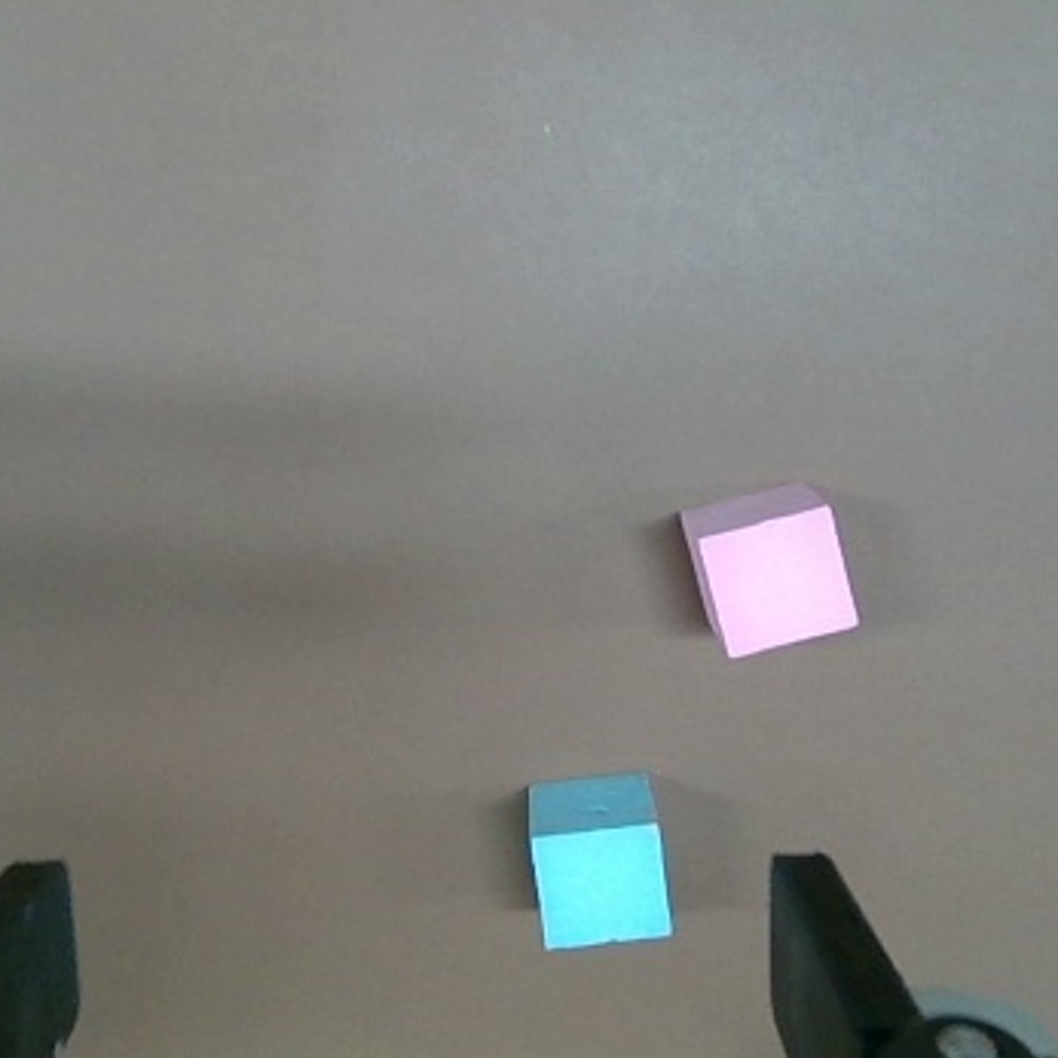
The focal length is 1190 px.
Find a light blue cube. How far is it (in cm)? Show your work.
Position in the image: (594, 827)
Opposite edges: (587, 777), (609, 944)
Apparent span = sqrt((609 - 587)^2 + (944 - 777)^2) = 168 px
Physical span: about 8.0 cm
Distance from the camera = focal length * physical span / apparent span = 1190 * 8.0 / 168 = 56.7 cm
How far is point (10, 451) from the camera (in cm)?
58.8
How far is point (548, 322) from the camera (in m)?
0.578
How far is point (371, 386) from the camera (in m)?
0.583
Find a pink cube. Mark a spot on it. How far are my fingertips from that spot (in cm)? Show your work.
Where the fingertips would meet: pixel (424, 873), depth: about 16.4 cm
Pink cube: pixel (772, 567), depth: about 53.8 cm
Ahead = object depth - fingertip depth = 53.8 - 16.4 = 37.4 cm
Right of the fingertips: about 13.3 cm
Down from the fingertips: about -0.3 cm
Straight-line distance = sqrt(ahead^2 + right^2 + down^2) = sqrt(37.4^2 + 13.3^2 + (-0.3)^2) = 39.7 cm
